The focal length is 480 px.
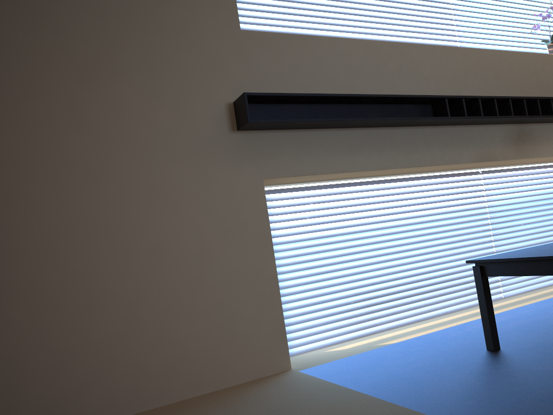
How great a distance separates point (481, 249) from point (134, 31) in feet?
12.7

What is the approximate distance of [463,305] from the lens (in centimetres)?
476

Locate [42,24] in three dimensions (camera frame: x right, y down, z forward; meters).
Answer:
(-1.45, -1.22, 2.98)

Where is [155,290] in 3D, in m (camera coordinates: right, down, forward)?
(-0.78, 0.45, 3.09)

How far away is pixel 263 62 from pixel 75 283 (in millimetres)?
2079

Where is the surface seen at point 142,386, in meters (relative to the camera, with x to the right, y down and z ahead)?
(-0.83, 1.04, 2.99)

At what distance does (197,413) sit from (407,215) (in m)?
2.75

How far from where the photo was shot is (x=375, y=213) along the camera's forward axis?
4.41 meters

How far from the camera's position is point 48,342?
2.79 metres

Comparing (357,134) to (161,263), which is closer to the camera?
(161,263)

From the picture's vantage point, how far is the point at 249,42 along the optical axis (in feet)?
11.9

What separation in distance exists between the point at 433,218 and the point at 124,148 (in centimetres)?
304

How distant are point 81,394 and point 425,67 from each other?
3.85m

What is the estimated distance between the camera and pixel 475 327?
3.88m

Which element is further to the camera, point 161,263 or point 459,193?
point 459,193

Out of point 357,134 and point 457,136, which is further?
point 457,136

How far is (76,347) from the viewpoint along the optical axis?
285cm

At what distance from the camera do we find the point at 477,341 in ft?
11.3

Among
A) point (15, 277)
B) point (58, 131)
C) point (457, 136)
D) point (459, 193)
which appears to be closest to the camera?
point (15, 277)

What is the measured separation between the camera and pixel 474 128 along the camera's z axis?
4.61 metres

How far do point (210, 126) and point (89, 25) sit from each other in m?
1.00

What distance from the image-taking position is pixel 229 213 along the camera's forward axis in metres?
3.38

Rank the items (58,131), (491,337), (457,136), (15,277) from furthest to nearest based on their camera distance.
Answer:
(457,136), (491,337), (58,131), (15,277)
